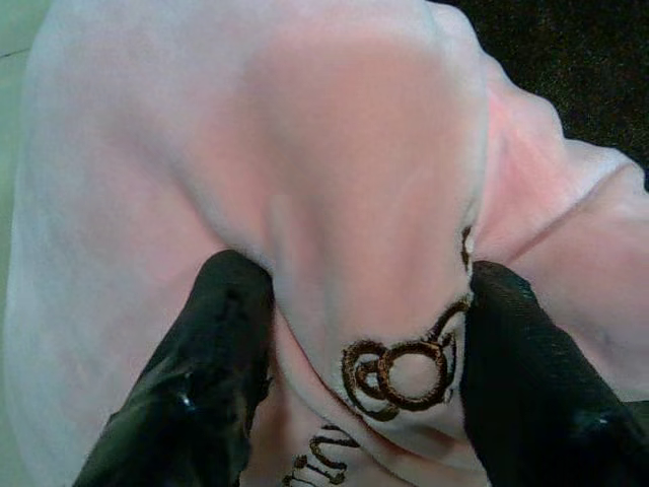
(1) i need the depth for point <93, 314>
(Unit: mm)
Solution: 119 millimetres
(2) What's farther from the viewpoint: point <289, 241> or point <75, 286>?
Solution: Point <75, 286>
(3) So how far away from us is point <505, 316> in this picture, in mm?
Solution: 70 millimetres
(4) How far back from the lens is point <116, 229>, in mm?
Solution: 108 millimetres
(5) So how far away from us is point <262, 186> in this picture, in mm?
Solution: 82 millimetres
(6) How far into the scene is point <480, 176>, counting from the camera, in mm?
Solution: 81 millimetres
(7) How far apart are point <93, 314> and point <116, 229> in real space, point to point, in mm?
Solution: 29 millimetres
